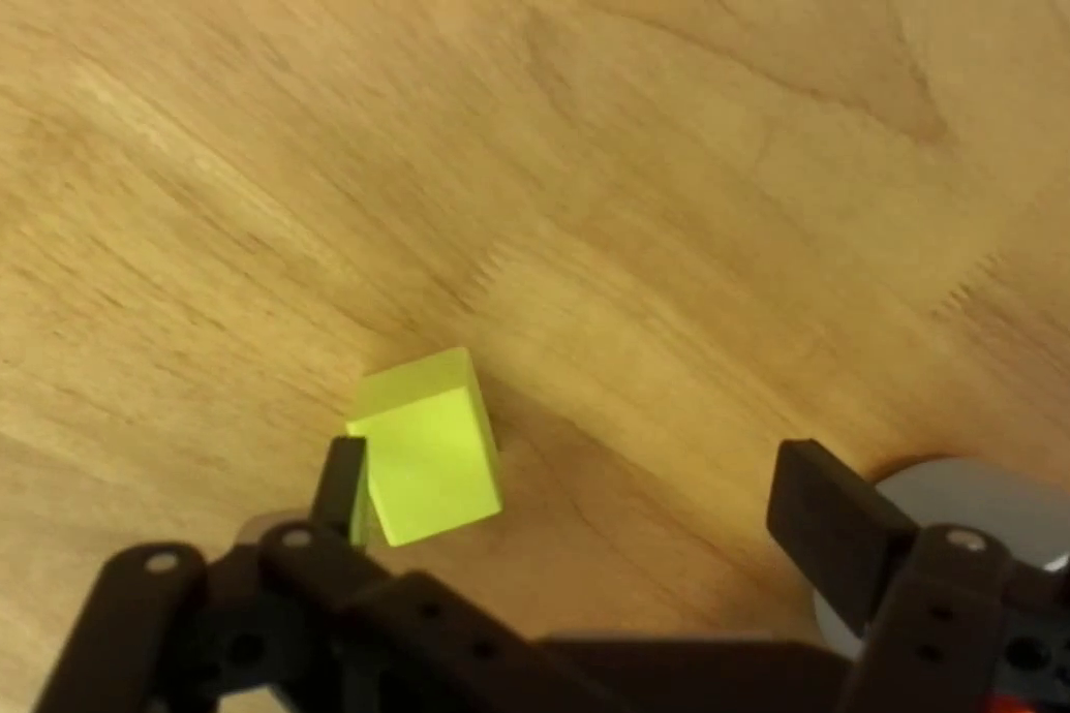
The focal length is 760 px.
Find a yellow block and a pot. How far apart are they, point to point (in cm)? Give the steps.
Yellow block: at (433, 455), depth ≈ 16.9 cm
Pot: at (972, 496), depth ≈ 20.4 cm
Gap in the image plane ≈ 14.6 cm
Depth gap = 20.4 - 16.9 = 3.5 cm
Straight-line distance = √(gap in the image plane² + depth gap²) = √(14.6² + 3.5²) = 15.0 cm
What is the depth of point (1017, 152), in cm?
19.7
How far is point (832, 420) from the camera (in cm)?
21.7
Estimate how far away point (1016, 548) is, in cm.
17.9
